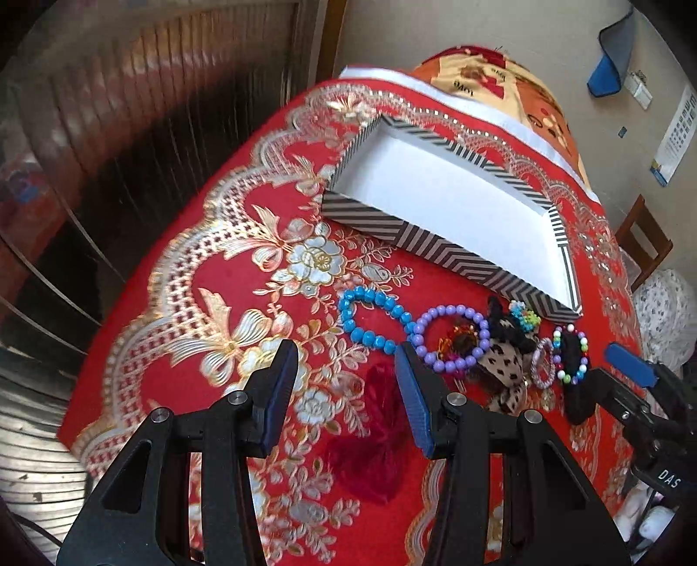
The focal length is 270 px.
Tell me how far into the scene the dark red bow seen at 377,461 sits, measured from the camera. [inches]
6.1 inches.
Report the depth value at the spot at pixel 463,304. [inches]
9.7 inches.
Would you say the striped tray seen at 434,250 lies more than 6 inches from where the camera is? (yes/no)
Yes.
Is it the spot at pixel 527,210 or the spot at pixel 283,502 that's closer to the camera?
The spot at pixel 283,502.
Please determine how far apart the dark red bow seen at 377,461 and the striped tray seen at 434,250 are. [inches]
7.4 inches.
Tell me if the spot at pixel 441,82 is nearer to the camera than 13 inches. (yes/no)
No.
